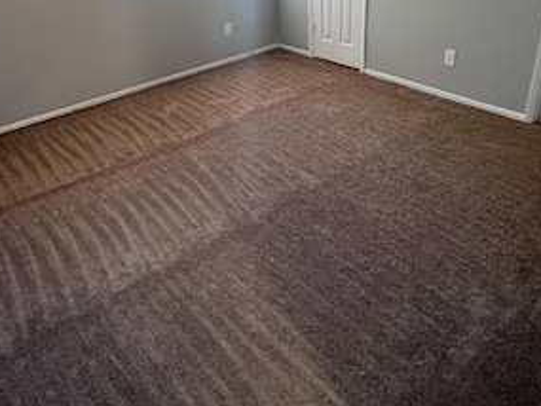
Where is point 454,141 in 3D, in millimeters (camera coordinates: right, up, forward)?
(1209, 435, 3121)

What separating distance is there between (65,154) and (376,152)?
208 centimetres

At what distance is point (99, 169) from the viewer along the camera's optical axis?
120 inches

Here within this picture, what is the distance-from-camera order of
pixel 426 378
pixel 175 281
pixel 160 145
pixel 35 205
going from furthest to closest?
pixel 160 145 → pixel 35 205 → pixel 175 281 → pixel 426 378

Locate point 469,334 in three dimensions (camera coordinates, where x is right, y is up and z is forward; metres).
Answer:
(0.76, -0.48, 1.92)

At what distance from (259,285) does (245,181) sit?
0.85m

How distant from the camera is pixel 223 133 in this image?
3.38 meters

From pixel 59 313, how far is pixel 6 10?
7.61 ft

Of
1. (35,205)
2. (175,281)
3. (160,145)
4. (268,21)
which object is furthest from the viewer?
(268,21)

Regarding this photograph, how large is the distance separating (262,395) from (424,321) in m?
0.69

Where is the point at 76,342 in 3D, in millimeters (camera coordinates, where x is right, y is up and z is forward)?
(-755, -517, 1981)

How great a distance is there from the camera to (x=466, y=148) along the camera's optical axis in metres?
3.03

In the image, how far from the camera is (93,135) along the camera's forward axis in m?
3.46

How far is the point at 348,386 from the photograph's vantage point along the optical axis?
1.78m

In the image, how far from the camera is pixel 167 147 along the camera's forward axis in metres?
3.26

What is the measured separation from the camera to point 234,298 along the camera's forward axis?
6.96 feet

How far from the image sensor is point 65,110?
3788 mm

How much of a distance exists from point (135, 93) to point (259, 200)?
1986mm

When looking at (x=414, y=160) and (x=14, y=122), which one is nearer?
(x=414, y=160)

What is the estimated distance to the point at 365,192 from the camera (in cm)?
270

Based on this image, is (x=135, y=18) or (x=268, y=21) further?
(x=268, y=21)

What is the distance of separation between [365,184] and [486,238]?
2.30 feet
